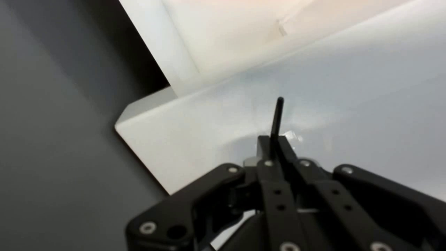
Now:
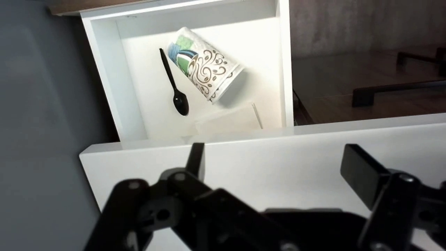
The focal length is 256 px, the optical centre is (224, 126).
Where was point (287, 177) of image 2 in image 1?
out of view
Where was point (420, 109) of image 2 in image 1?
out of view
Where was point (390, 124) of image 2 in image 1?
out of view
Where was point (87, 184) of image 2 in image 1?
[147, 174]
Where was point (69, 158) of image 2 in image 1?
[102, 137]
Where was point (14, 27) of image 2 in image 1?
out of view
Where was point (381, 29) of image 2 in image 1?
out of view
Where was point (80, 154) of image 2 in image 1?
[116, 125]
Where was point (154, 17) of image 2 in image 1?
out of view
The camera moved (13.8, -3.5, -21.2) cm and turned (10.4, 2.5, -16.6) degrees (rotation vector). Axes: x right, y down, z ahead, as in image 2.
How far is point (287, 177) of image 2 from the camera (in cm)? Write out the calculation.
Match in image 1: out of view, so can't triangulate
Depth ≈ 40.6 cm
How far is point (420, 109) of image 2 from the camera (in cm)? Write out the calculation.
Match in image 1: out of view, so can't triangulate
Depth ≈ 42.4 cm
